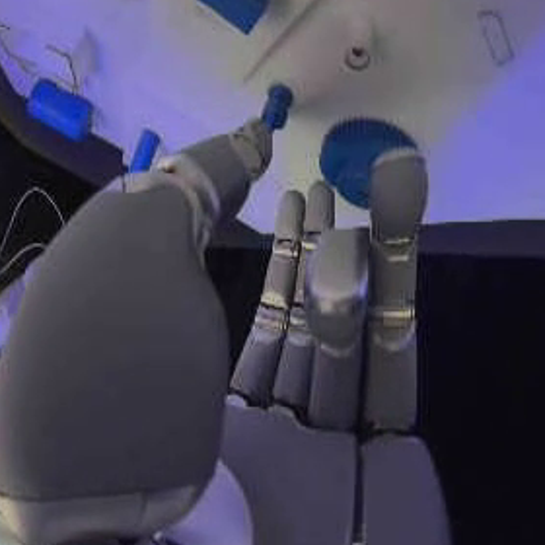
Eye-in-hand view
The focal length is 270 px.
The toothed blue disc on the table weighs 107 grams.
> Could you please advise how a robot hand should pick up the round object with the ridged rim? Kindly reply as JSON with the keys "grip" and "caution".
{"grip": "Hold it gently by opposite sides of its rim", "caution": "Avoid squeezing hard, so the ridges are not damaged"}
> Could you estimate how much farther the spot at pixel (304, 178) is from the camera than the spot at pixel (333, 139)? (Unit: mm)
69 mm.
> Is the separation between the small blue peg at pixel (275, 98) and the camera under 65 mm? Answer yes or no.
No.
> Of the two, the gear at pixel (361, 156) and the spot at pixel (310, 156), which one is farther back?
The spot at pixel (310, 156).
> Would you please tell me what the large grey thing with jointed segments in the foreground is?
It is a robotic hand.
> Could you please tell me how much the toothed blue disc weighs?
It weighs 107 grams.
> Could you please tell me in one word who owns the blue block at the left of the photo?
Unknown
